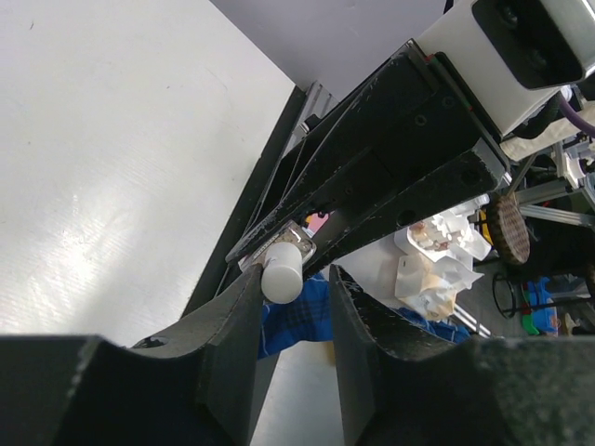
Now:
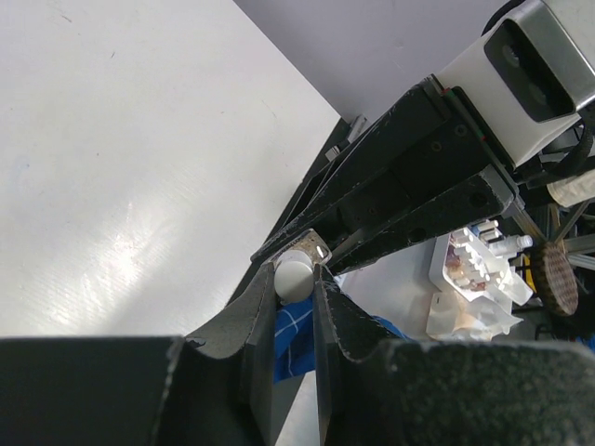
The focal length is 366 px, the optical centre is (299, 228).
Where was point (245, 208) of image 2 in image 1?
[203, 189]
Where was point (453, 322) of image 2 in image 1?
[419, 284]
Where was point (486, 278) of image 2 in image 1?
[448, 237]
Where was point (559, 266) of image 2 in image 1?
[512, 218]
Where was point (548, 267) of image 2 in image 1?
[503, 220]
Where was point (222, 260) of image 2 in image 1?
[184, 246]
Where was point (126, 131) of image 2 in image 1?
[60, 114]
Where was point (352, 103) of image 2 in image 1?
[306, 69]
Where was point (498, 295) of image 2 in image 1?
[460, 253]
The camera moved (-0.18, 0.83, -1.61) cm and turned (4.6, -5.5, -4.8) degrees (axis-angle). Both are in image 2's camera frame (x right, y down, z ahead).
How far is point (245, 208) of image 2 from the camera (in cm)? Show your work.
Same point in image 1: (203, 189)
Lens distortion: small
With the camera's turn undone = (203, 189) rotated by (-4.6, 5.5, 4.8) degrees = (242, 213)
Disparity in y = 213 - 208 = 5 px, too small to triangulate
Depth ≈ 58.7 cm
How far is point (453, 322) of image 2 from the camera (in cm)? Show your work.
Same point in image 1: (419, 284)
Lens distortion: small
With the camera's turn undone = (419, 284) rotated by (-4.6, 5.5, 4.8) degrees = (455, 329)
Disparity in y = 329 - 322 = 7 px, too small to triangulate
Depth ≈ 73.1 cm
